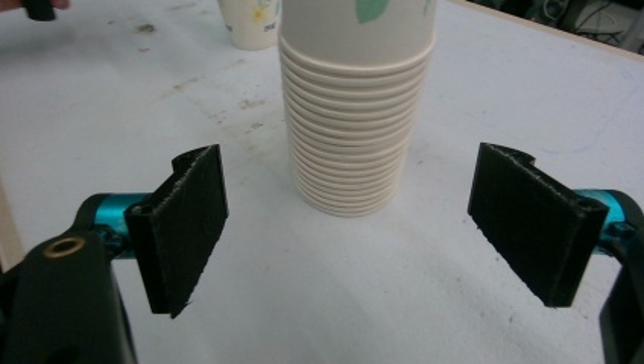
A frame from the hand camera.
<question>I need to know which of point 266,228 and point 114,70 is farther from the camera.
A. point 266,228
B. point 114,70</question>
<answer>B.</answer>
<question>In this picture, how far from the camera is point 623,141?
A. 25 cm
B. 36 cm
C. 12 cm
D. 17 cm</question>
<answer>A.</answer>
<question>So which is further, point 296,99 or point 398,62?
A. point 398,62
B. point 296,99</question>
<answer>B.</answer>
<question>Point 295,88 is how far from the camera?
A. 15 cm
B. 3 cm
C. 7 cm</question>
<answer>A.</answer>
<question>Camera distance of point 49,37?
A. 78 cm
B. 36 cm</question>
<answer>B.</answer>
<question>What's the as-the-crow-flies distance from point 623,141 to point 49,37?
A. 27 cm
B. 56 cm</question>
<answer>B.</answer>
